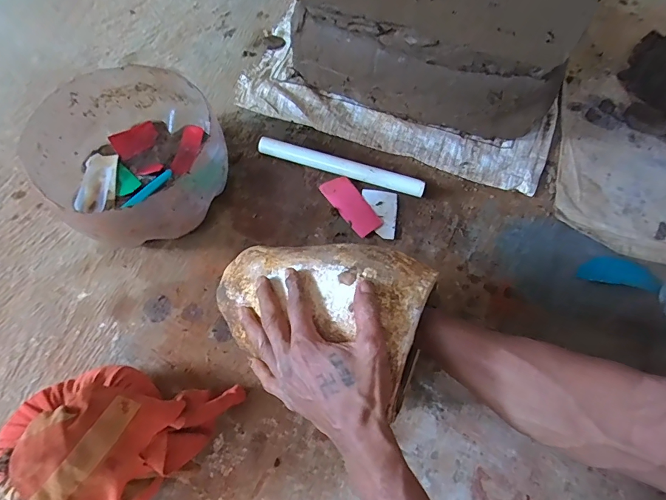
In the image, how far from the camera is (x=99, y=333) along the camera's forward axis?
1.738 ft

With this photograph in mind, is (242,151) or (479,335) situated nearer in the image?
(479,335)

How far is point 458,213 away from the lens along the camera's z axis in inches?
23.98

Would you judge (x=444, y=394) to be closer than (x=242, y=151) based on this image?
Yes

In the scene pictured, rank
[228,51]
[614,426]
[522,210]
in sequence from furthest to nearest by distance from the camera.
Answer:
[228,51]
[522,210]
[614,426]

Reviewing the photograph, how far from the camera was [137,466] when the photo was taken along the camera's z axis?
1.272 feet

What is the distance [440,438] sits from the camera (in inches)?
19.06

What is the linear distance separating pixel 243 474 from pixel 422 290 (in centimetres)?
30.4

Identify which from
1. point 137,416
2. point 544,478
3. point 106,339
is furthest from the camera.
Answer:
point 106,339

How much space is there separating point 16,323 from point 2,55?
528 millimetres

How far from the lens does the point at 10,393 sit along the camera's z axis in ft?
1.636

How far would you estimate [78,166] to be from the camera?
1.980ft

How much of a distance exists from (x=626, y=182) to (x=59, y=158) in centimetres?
84.0

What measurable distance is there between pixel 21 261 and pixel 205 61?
1.476ft

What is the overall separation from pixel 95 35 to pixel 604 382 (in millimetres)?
949

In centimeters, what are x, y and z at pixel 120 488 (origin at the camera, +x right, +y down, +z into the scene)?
(-20.1, 22.5, 38.3)

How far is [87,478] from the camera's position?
14.42 inches

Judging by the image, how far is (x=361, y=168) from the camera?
61.6 cm

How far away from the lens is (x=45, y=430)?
1.179ft

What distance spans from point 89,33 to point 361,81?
54.5 cm

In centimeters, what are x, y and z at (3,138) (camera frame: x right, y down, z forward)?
(-53.5, -18.1, 65.6)

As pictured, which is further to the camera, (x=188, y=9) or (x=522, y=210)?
(x=188, y=9)

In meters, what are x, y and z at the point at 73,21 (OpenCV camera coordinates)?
(-0.499, -0.439, 0.778)
